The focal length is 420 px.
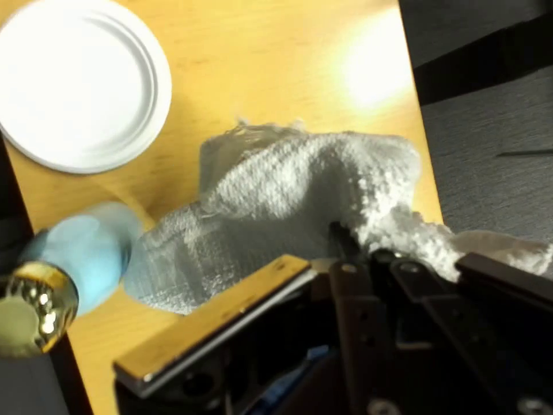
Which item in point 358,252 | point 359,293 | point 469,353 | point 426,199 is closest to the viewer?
point 469,353

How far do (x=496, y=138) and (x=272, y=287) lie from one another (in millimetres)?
1512

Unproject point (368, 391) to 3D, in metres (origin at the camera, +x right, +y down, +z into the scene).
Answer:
(0.016, 0.032, 0.073)

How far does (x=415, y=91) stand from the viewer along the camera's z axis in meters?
0.51

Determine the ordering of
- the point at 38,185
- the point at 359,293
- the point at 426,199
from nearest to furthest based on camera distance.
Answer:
the point at 359,293
the point at 38,185
the point at 426,199

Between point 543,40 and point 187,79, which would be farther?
point 543,40

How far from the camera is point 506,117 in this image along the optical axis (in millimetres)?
1408

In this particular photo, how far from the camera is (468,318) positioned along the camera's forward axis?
0.09 meters

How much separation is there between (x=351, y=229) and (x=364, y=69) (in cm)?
38.8

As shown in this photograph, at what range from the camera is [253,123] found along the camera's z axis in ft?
1.55

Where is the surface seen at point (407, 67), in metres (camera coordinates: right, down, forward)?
(0.158, -0.169, 0.506)

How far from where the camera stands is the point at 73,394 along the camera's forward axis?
0.49m

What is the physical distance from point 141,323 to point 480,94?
1.33 meters

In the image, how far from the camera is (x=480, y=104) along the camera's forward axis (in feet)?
4.56

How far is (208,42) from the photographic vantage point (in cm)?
46.0

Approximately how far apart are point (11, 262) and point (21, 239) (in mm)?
35

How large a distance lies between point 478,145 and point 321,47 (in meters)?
1.11

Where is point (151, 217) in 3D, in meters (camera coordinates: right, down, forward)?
(-0.134, 0.011, 0.460)

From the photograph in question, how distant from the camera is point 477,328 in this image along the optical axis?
89mm

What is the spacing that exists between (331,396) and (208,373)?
1.04 inches

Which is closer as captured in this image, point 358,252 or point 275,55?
point 358,252

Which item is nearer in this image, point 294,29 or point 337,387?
point 337,387

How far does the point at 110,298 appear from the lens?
1.514 ft
